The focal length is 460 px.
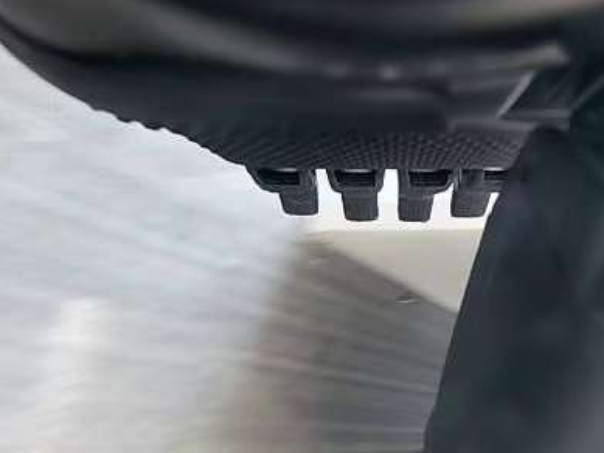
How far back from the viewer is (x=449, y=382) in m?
0.063

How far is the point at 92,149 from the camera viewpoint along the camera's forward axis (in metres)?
0.652

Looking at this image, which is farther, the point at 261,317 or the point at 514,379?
the point at 261,317

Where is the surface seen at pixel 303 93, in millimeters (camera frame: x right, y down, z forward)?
(0, -14, 52)

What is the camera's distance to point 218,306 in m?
0.773

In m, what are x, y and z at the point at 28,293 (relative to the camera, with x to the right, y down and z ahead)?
(-0.316, 0.084, 0.599)

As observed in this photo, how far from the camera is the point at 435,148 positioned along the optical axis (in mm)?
65

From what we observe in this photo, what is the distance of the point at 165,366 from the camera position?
0.709m

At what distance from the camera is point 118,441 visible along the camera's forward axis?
660 mm

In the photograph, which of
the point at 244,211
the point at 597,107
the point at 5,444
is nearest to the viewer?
the point at 597,107

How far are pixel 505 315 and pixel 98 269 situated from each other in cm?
66.6

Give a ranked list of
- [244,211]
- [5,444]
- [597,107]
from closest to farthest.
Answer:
[597,107] → [5,444] → [244,211]

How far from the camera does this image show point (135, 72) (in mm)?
56

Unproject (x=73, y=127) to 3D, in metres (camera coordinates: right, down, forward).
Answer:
(-0.270, -0.114, 0.639)

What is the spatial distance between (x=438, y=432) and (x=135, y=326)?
677 millimetres

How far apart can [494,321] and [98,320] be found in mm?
671

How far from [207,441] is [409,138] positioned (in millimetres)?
799

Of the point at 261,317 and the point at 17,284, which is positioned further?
the point at 261,317

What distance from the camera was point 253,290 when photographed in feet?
2.693

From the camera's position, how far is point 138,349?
2.241ft

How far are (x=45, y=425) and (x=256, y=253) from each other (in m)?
0.383

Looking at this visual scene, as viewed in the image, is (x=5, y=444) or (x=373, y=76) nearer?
(x=373, y=76)
